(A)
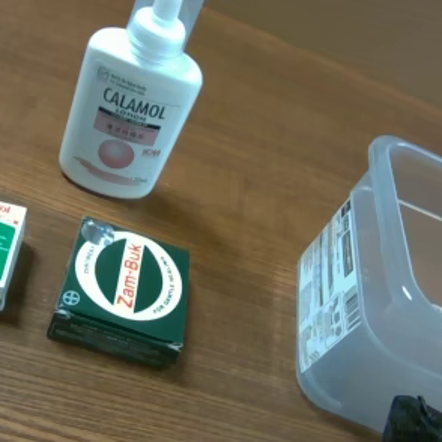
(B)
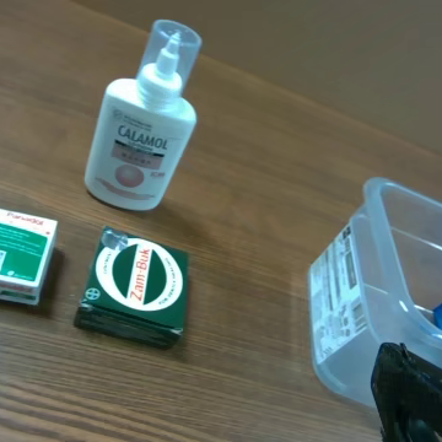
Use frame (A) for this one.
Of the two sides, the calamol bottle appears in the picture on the left.
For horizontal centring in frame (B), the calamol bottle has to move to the right.
